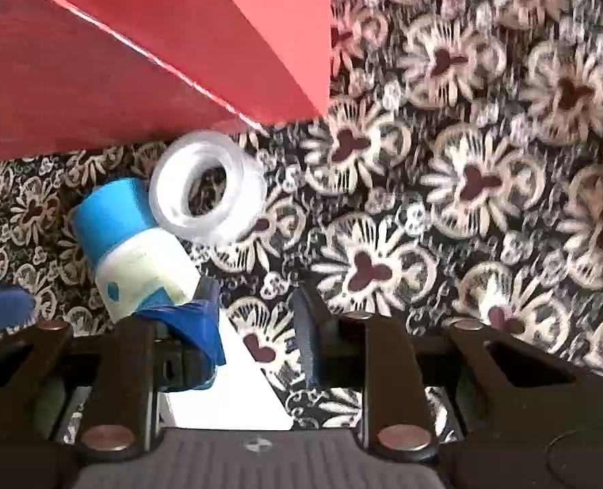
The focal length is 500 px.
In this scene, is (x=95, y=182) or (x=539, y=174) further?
(x=95, y=182)

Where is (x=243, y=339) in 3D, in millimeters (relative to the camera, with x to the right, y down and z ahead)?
(-21, 35, 183)

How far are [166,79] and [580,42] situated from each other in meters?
0.151

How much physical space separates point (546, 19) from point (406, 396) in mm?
159

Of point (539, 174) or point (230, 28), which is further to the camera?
point (539, 174)

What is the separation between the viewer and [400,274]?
168 mm

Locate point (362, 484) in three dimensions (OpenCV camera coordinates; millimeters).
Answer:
(7, 27, 53)

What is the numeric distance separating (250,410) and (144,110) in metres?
0.119

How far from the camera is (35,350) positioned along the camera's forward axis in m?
0.077

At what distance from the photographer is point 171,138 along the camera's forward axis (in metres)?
0.210

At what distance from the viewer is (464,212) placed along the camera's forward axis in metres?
0.163

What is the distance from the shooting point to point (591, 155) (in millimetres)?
149

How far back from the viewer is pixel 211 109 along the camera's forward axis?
7.08 inches

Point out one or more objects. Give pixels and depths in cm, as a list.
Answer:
- blue cap [111, 214]: 19.1 cm
- table [566, 132]: 15.4 cm

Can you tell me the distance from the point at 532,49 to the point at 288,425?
0.161m

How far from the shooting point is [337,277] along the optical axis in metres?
0.175

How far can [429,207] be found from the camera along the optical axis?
0.551 feet

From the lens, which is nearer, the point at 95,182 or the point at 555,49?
the point at 555,49
